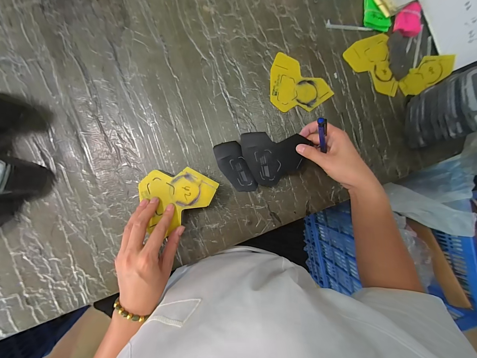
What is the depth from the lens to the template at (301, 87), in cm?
40.1
